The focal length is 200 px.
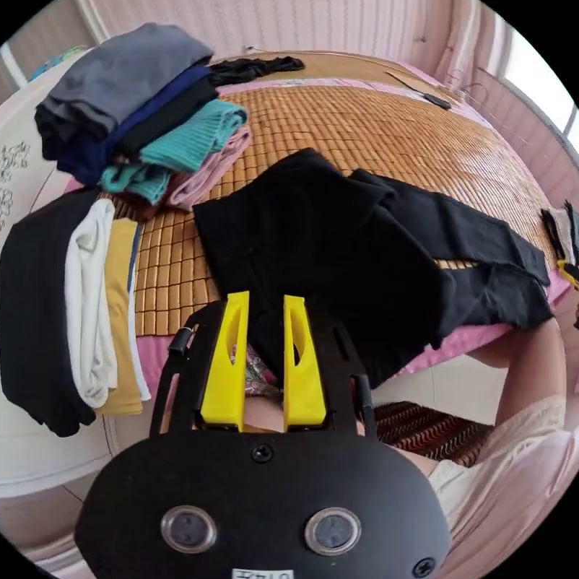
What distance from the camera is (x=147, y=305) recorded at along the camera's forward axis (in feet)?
0.975

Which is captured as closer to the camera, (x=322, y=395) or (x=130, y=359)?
(x=322, y=395)

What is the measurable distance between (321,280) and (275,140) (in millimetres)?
382

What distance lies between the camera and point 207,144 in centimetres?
26.1

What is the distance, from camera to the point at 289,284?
0.300 metres

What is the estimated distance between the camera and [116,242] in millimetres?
241

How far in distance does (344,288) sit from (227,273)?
17.9cm

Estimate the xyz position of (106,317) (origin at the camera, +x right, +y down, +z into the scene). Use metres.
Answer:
(-0.257, 0.038, 0.211)

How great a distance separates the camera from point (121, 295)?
0.242m

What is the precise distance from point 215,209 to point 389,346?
0.363 m

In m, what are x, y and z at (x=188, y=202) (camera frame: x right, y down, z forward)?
(-0.191, -0.170, 0.341)

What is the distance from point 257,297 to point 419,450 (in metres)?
0.518

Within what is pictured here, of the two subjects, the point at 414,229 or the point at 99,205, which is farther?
the point at 414,229

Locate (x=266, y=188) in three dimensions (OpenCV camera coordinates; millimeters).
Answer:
(-39, -177, 332)

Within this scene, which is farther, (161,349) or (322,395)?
(161,349)

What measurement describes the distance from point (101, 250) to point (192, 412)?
26.5cm

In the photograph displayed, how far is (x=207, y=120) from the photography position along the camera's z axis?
250mm

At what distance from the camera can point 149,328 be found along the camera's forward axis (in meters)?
0.286

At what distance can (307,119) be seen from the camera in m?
0.466

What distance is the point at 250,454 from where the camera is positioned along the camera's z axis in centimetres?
4.4

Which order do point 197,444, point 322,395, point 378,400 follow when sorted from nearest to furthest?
point 197,444 → point 322,395 → point 378,400

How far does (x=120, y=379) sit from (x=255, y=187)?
1.279 feet

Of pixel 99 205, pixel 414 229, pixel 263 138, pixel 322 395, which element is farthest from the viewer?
pixel 263 138
